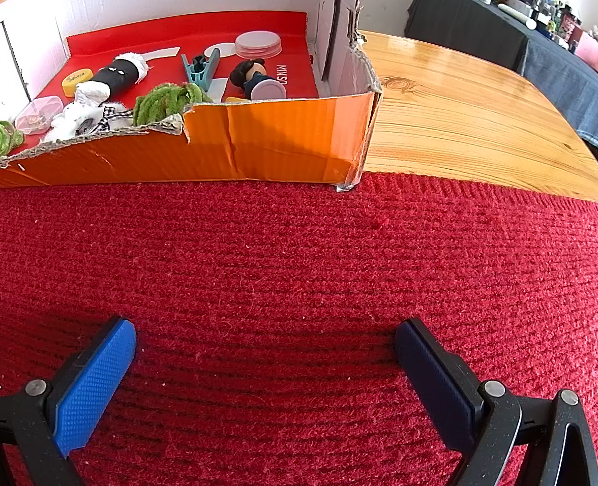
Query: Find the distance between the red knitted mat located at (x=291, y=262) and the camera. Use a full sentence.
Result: The camera sees the red knitted mat located at (x=291, y=262) at a depth of 12.7 cm.
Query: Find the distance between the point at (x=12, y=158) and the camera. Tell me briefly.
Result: The point at (x=12, y=158) sits 9.1 cm from the camera.
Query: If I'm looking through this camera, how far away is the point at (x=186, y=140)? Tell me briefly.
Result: The point at (x=186, y=140) sits 10.6 cm from the camera.
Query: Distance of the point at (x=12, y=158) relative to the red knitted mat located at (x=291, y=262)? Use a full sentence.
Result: The estimated distance from the point at (x=12, y=158) to the red knitted mat located at (x=291, y=262) is 13.3 cm.
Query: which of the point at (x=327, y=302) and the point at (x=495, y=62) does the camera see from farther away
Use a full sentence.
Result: Of the point at (x=327, y=302) and the point at (x=495, y=62), the more remote from the camera is the point at (x=495, y=62).
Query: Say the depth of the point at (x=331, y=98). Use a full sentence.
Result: The point at (x=331, y=98) lies at roughly 10.2 cm from the camera.
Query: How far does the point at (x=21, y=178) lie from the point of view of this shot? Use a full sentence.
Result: From where the picture was taken, the point at (x=21, y=178) is about 11.9 cm away.
